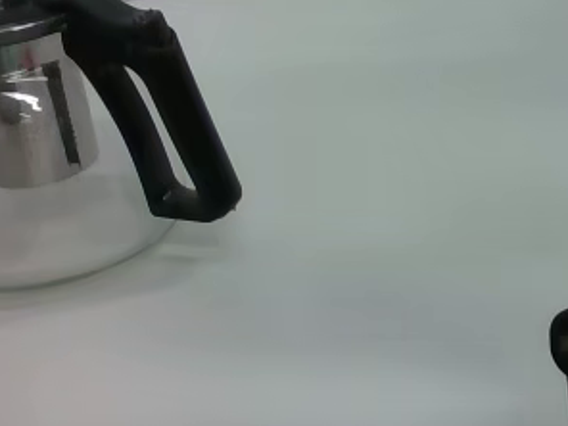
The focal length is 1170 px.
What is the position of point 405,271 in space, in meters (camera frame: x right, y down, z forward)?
(0.049, 0.024, 0.473)

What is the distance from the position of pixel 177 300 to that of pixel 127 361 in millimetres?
44

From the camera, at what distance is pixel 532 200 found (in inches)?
20.06

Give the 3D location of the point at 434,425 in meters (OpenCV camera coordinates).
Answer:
(0.049, 0.069, 0.381)

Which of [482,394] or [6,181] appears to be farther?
[6,181]

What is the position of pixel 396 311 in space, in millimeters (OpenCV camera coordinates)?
(43, 38, 446)

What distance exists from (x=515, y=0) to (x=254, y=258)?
1.140ft

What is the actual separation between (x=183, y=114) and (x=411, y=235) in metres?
0.110

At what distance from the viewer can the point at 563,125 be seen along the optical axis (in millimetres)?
575

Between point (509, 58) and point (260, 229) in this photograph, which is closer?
point (260, 229)

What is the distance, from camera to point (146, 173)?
19.50 inches

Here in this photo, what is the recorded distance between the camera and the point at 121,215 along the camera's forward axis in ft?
1.716

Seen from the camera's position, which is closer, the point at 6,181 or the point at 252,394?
the point at 252,394

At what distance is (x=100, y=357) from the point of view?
45.2 centimetres

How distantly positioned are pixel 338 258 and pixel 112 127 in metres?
0.119

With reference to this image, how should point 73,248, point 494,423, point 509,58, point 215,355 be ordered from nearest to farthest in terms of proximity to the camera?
point 494,423 < point 215,355 < point 73,248 < point 509,58

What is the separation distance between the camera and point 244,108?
664 mm

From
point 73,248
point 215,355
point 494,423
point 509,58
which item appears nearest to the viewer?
point 494,423

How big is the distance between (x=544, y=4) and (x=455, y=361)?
403 mm

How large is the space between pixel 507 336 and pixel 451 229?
0.088 meters

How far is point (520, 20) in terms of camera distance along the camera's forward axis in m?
0.729

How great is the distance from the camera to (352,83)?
26.48 inches

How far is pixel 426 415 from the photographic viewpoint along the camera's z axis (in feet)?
1.271
